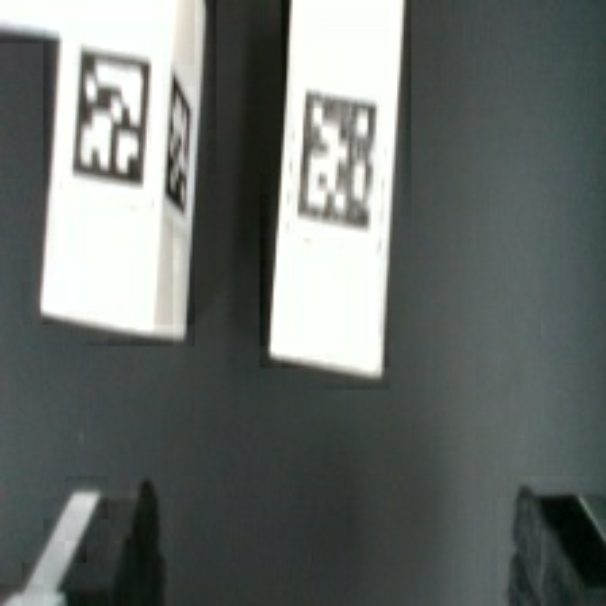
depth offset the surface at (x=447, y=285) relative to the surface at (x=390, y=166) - 1.2 inches
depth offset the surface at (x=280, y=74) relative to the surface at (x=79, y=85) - 1.2 inches
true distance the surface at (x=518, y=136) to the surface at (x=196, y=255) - 4.5 inches
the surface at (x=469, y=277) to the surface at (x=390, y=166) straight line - 1.9 inches
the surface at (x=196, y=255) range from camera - 5.7 inches
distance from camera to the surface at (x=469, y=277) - 5.8 inches
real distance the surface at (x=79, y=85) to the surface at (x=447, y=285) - 4.7 inches
